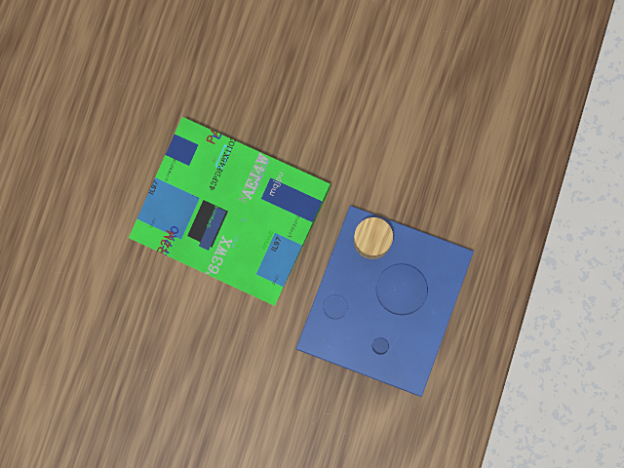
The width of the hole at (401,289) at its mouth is 0.040 meters.
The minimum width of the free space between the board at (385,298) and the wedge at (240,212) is 0.021 meters.
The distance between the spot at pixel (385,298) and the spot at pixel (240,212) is 0.132 meters.
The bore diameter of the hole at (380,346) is 0.013 meters.
